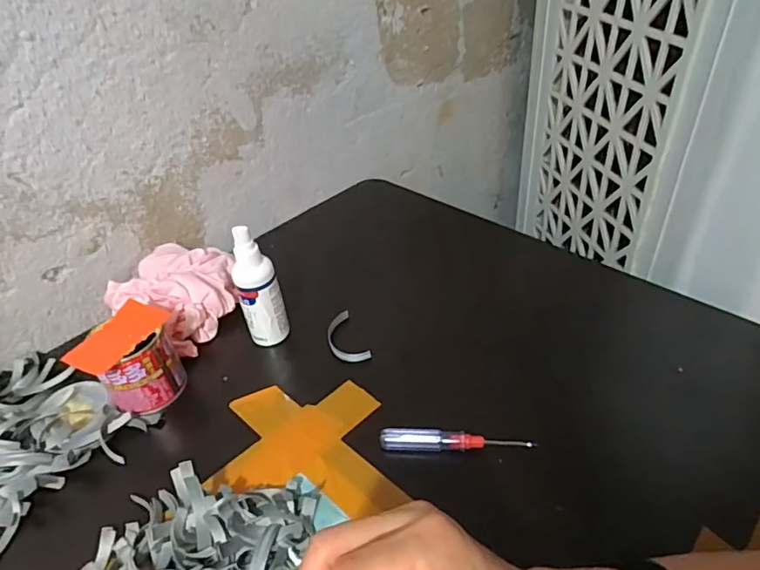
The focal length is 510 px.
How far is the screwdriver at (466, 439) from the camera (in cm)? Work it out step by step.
Opposite edges: (379, 442), (534, 442)
True size across the view: about 12.5 cm
Size in the image = 534 - 379 = 155 px
Depth = focal length * true size / size in the image = 510 * 12.5 / 155 = 41.1 cm
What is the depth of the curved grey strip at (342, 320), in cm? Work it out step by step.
Opposite edges: (338, 314), (364, 361)
True size across the view: about 5.5 cm
Size in the image = sqrt((364 - 338)^2 + (361 - 314)^2) = 54 px
Depth = focal length * true size / size in the image = 510 * 5.5 / 54 = 51.9 cm
